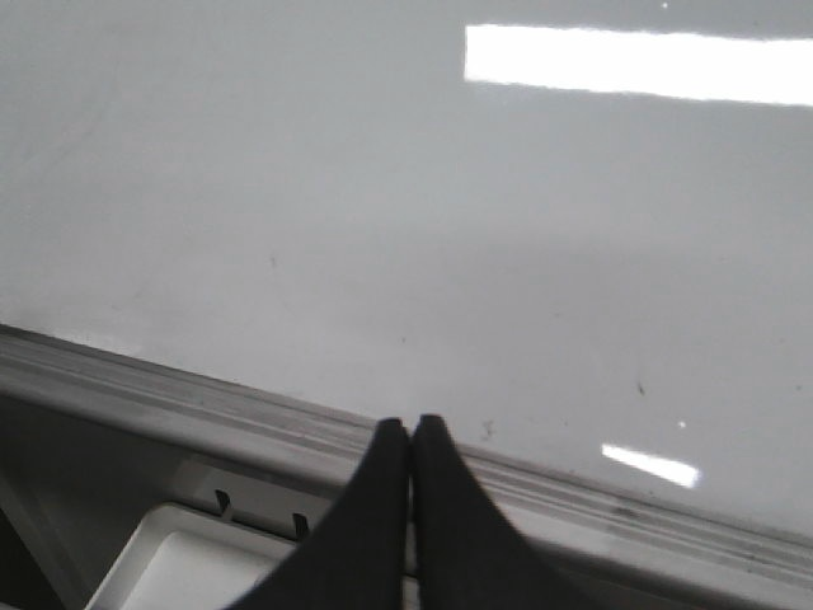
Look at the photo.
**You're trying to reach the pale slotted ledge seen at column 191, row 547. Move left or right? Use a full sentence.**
To grasp the pale slotted ledge seen at column 191, row 547, the jaws have to slide left.

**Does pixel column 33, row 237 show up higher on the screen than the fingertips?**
Yes.

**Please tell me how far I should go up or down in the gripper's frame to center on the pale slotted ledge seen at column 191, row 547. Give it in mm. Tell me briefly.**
It's 149 mm down in the gripper's frame.

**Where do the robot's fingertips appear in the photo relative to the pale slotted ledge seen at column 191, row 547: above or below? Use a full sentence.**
The robot's fingertips appear above the pale slotted ledge seen at column 191, row 547 in the photo.

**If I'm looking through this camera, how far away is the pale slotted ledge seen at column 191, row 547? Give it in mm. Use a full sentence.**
From the viewpoint of this photo, the pale slotted ledge seen at column 191, row 547 is 301 mm away.

